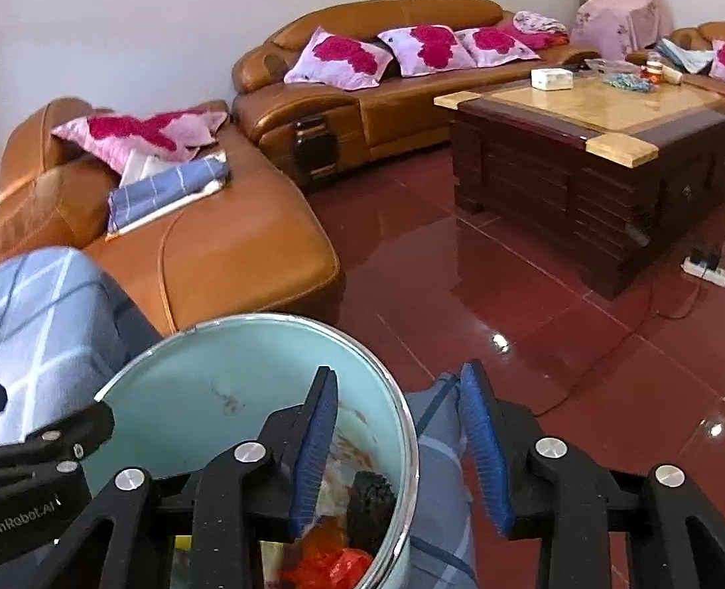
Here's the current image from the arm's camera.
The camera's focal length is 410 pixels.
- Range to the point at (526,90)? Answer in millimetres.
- 1244 millimetres
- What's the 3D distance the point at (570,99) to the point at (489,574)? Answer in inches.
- 52 inches
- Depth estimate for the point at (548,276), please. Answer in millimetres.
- 1131 millimetres
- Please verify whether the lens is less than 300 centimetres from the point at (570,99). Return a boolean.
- true
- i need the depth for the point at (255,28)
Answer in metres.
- 2.09 metres
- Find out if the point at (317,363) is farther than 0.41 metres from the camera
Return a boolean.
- false
